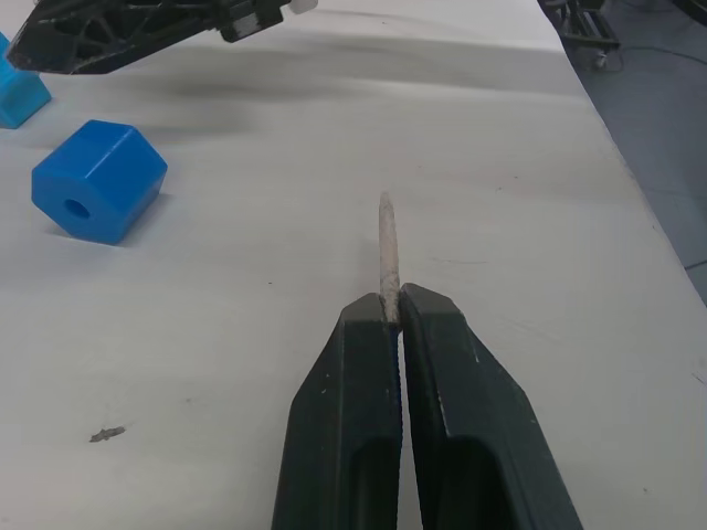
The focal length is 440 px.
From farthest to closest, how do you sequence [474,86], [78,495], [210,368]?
1. [474,86]
2. [210,368]
3. [78,495]

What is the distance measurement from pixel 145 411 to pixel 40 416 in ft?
0.082

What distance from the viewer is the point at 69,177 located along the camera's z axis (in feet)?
0.408

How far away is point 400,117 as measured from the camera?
210 millimetres

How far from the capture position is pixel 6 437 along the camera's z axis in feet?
0.328

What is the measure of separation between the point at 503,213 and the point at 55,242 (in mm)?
158

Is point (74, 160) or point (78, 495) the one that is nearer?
point (78, 495)

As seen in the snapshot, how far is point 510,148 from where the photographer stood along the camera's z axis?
7.72 inches

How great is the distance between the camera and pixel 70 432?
0.333ft

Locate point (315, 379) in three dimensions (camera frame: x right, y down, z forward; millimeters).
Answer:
(-6, 18, 69)

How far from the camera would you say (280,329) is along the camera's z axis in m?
0.123

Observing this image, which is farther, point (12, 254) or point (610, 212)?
point (610, 212)

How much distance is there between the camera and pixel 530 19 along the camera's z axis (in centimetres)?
31.8

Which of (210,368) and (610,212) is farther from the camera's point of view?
(610,212)

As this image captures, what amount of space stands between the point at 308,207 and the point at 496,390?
0.110 m

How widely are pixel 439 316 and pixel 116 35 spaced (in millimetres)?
165

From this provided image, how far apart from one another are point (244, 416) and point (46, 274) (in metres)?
0.083

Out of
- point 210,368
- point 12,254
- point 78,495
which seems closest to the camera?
point 78,495

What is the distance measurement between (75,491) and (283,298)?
6.7cm

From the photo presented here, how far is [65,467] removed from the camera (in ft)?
0.315

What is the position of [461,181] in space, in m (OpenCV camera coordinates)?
(0.043, -0.033, 0.176)

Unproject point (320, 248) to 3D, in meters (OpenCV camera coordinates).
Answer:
(-0.011, -0.005, 0.146)

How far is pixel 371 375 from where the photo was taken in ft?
0.217
